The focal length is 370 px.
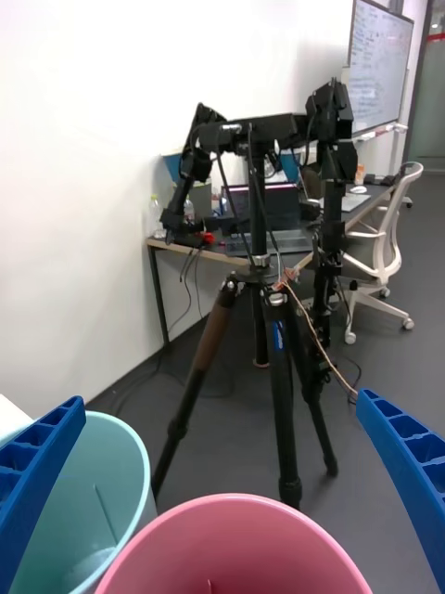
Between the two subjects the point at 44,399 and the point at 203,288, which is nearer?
the point at 44,399

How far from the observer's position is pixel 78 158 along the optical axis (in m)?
1.443

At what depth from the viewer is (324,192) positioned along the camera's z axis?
1.972ft

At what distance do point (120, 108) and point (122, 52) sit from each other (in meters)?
0.213

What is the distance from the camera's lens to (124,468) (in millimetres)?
347

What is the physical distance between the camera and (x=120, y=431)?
1.068 ft

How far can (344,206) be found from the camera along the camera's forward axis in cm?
202.3

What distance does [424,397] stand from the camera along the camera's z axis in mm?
1698

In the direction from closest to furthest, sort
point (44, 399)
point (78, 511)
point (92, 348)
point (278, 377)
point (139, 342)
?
point (78, 511)
point (278, 377)
point (44, 399)
point (92, 348)
point (139, 342)

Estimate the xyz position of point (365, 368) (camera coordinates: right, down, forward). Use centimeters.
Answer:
(76.6, 36.3, 190.4)

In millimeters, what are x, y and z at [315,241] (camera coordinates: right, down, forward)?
(173, -105, 658)

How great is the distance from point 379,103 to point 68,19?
116.76 inches

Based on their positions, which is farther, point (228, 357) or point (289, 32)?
point (289, 32)

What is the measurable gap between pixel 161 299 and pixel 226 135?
1437mm

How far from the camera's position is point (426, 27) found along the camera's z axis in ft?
16.231

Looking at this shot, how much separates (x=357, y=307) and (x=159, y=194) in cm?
149.5

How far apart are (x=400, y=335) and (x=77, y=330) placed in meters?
1.781

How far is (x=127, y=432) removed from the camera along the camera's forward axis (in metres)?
0.316

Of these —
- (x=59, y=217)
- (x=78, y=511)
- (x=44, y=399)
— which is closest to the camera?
(x=78, y=511)

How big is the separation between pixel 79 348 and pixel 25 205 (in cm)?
67.6

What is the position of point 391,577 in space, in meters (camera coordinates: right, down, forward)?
(0.512, 0.828, 1.071)

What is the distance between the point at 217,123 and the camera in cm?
65.3

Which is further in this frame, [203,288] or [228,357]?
[203,288]
